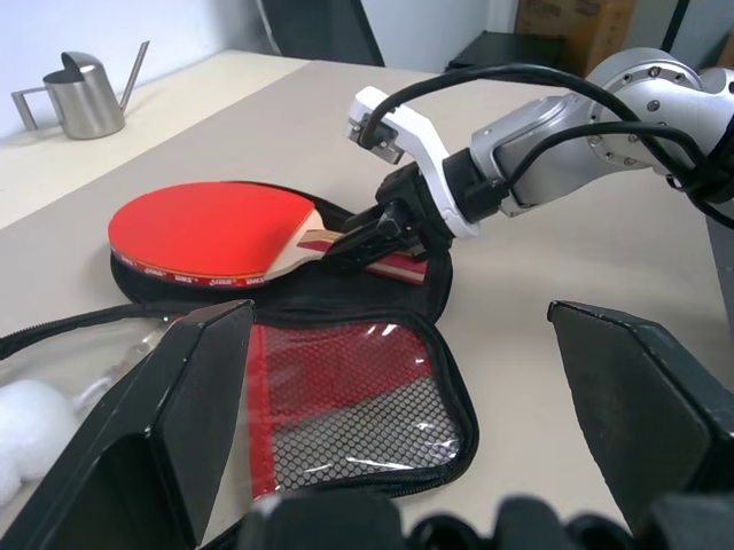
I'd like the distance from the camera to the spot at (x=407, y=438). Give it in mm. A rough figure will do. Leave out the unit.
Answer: 241
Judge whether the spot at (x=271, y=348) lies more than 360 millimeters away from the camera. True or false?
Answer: false
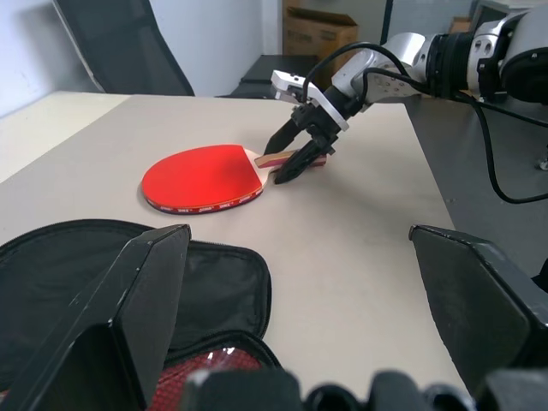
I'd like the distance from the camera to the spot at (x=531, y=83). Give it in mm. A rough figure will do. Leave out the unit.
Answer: 278
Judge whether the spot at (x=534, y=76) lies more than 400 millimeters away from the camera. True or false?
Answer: false
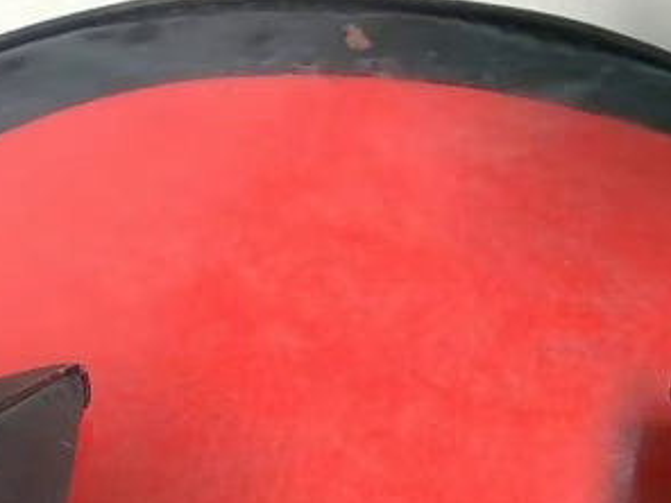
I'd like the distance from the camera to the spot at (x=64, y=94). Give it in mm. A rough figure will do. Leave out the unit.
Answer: 156
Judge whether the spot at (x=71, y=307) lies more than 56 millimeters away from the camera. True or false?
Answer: true
